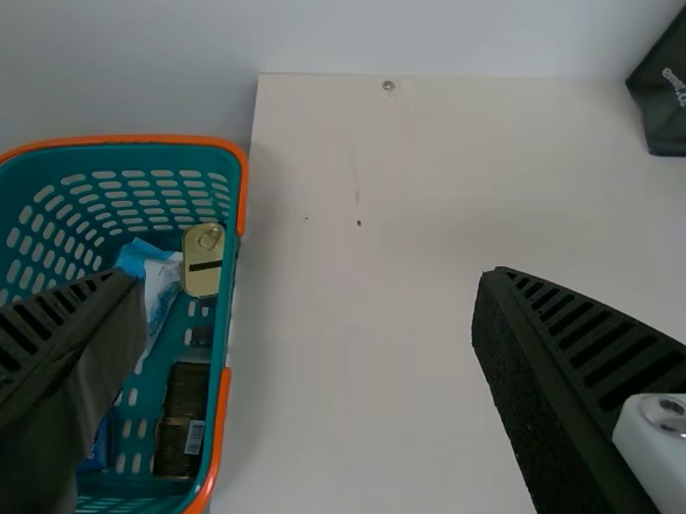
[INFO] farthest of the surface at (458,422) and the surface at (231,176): the surface at (231,176)
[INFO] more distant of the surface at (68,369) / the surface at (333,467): the surface at (333,467)
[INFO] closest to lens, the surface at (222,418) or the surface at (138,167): the surface at (222,418)
